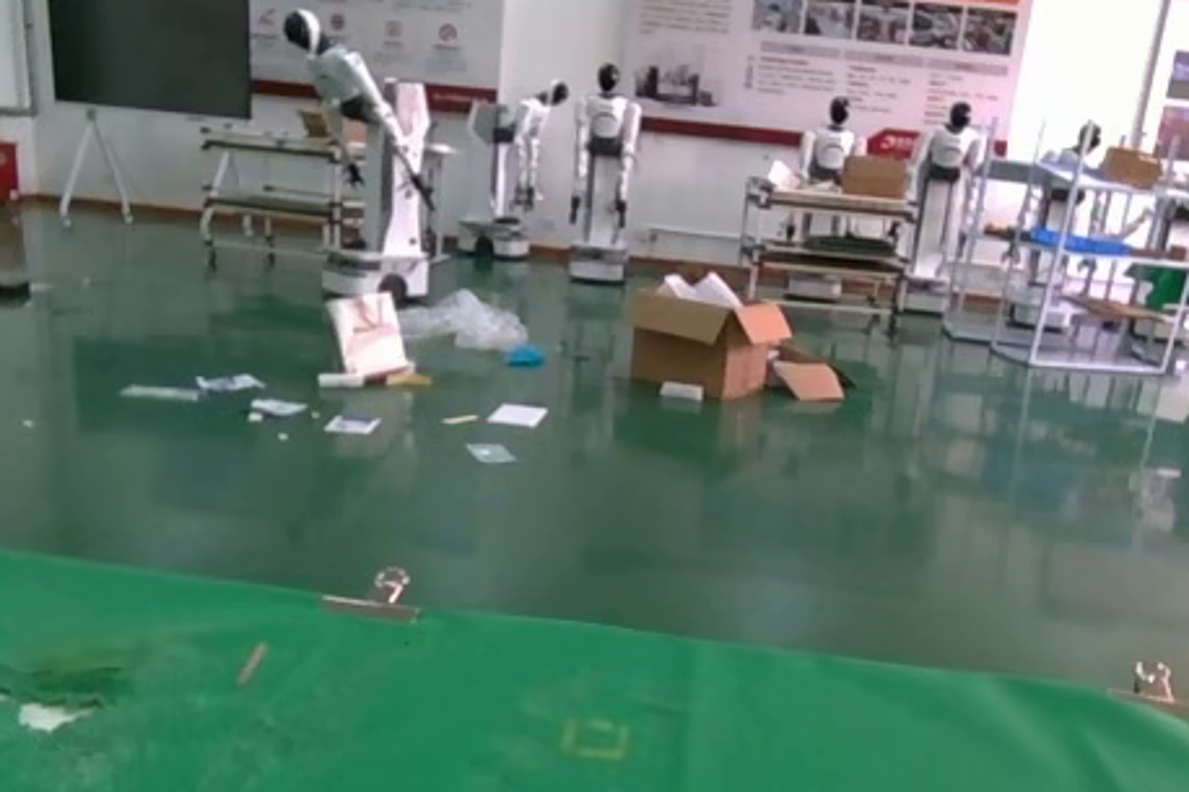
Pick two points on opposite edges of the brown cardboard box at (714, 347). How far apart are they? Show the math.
Real span ≈ 56.6 cm
Endpoints: (635, 338), (766, 354)
Span in the image = √((766 - 635)² + (354 - 338)²) = 132 px
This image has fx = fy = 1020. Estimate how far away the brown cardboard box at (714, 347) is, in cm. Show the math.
Depth = focal length · real span / span in the image = 1020 · 56.6 / 132 = 437.4 cm
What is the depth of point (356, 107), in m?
5.261
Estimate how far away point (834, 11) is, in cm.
620.4
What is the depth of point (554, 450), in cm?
372.9
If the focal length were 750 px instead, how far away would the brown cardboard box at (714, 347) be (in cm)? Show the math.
Depth = focal length · real span / span in the image = 750 · 56.6 / 132 = 321.6 cm
